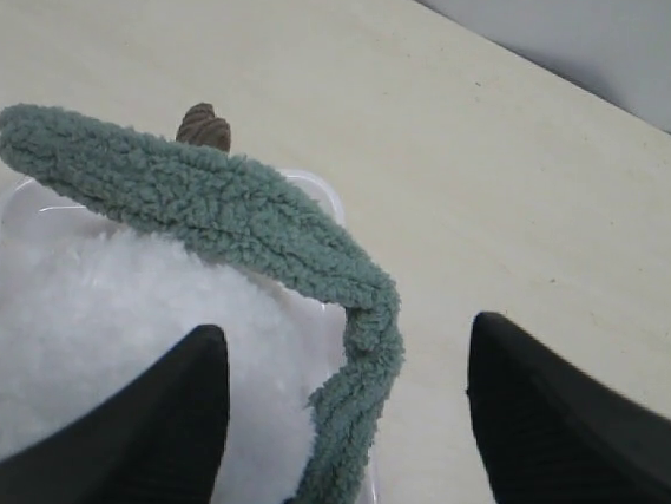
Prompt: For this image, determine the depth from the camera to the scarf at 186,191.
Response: 0.163 m

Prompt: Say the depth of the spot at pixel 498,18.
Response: 0.431 m

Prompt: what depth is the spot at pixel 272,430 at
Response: 0.167 m

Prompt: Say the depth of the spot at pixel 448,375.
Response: 0.367 m

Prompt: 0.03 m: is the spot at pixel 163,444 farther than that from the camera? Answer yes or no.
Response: yes

